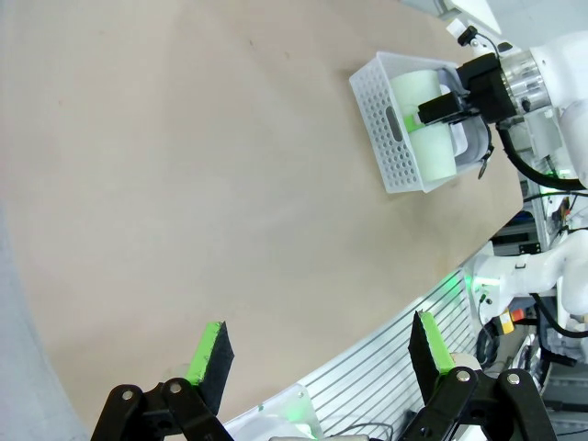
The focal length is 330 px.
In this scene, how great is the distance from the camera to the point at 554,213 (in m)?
1.710

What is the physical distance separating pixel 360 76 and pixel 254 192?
0.255 m

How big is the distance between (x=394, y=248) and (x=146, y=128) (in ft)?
1.275

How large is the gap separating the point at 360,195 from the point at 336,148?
76 millimetres

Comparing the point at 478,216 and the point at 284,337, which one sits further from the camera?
the point at 478,216

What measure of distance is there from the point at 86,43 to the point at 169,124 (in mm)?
142

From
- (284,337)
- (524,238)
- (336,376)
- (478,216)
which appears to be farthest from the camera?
(524,238)

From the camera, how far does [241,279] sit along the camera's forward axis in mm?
359

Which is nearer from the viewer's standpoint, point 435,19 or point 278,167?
point 278,167

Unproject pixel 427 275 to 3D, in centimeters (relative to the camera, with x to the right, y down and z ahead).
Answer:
(23.3, 8.7, 54.8)

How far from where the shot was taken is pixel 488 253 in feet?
3.094

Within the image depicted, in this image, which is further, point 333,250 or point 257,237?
point 333,250

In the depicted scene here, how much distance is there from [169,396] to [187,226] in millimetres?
258

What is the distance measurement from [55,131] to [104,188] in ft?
0.263

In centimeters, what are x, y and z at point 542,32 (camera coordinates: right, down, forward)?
(194.9, -151.4, 176.0)

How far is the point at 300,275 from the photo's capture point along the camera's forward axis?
0.402 meters

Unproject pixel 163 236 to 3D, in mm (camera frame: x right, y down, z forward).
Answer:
(-130, 11, 317)

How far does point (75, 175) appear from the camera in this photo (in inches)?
10.66

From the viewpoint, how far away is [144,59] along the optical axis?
1.035ft

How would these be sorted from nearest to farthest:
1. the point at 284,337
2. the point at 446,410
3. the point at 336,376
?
the point at 446,410
the point at 284,337
the point at 336,376

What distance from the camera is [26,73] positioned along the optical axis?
0.783ft

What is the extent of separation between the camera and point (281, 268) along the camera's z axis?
388 millimetres

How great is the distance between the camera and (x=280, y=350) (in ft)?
1.231
